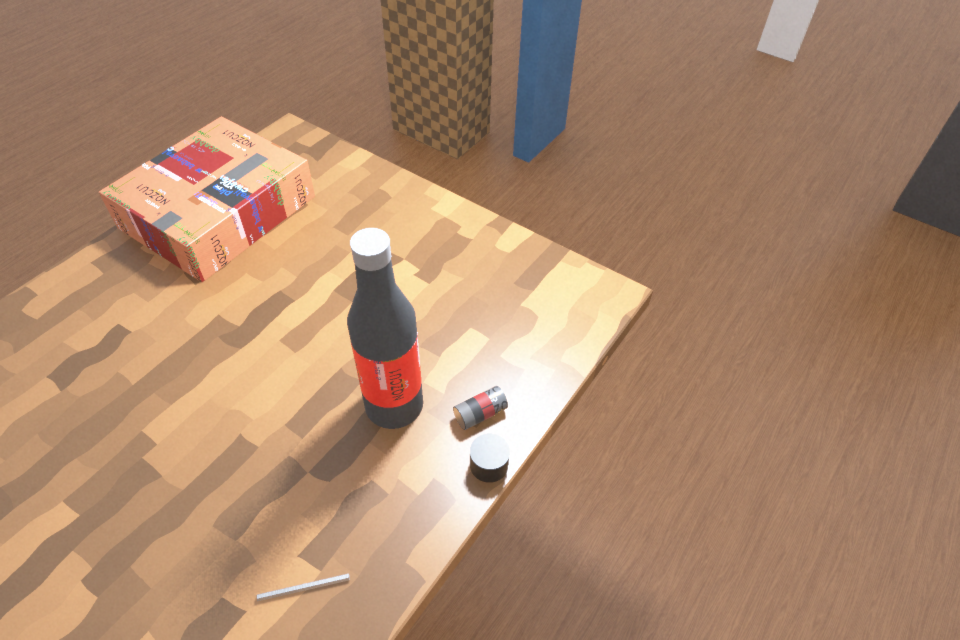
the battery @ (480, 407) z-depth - 68 centimeters.
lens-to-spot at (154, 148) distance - 239 centimeters.
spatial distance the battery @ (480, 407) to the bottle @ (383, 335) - 15 centimeters.
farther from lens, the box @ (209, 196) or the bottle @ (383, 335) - The box.
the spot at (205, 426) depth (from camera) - 69 centimeters.
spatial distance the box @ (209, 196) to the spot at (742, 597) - 131 centimeters.
